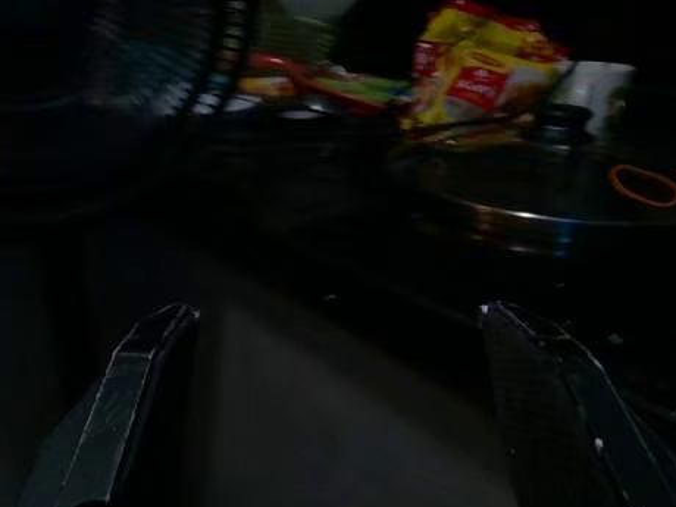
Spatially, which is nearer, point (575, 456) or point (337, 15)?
point (575, 456)

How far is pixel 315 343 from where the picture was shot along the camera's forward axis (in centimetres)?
44.7

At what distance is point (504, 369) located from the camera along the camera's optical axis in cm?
10.2

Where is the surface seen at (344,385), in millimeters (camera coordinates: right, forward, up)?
(4, 433, -94)

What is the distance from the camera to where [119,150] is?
42.9cm

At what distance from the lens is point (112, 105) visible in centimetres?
42.6

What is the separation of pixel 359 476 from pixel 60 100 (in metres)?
0.348

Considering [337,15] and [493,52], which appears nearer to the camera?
[493,52]

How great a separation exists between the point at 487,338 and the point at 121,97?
0.391 m

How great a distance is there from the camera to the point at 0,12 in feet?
1.222

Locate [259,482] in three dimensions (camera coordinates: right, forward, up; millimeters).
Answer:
(-75, 568, -218)

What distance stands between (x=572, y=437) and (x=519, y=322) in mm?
24

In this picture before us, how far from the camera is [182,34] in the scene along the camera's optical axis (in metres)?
0.440

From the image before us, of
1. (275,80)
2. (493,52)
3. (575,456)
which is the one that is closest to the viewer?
(575,456)

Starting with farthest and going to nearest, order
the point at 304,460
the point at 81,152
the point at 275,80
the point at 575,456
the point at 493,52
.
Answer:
the point at 275,80
the point at 493,52
the point at 304,460
the point at 81,152
the point at 575,456

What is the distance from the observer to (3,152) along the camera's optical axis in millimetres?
394

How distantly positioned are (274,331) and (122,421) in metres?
0.414

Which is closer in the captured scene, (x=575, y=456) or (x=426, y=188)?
(x=575, y=456)

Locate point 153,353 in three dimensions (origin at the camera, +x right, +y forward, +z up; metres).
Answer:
(-0.027, 0.085, -0.014)

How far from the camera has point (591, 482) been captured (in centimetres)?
7.4

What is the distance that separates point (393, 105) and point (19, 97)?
0.452m

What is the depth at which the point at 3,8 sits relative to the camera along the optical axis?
14.67 inches

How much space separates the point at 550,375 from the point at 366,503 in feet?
1.324
